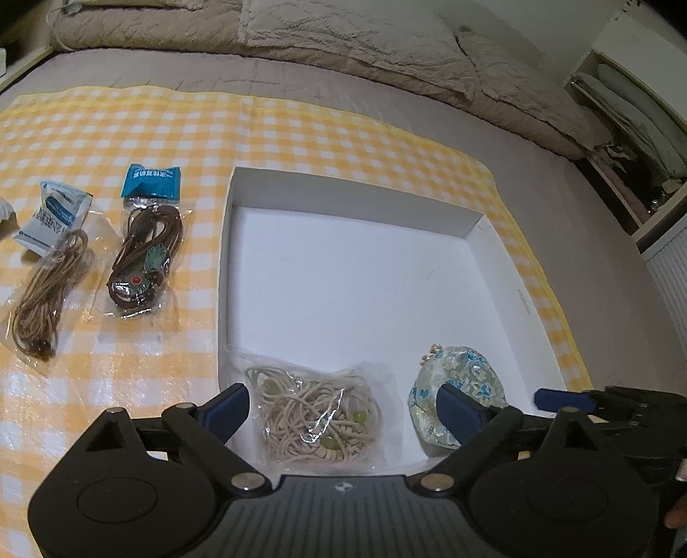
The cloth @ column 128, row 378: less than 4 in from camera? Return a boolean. False
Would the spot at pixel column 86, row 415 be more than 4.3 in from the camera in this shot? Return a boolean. True
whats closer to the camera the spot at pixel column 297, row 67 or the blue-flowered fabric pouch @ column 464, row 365 blue-flowered fabric pouch @ column 464, row 365
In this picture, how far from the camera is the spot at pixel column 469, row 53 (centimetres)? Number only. 81
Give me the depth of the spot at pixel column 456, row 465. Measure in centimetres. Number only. 7
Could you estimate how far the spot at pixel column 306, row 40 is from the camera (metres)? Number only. 0.56
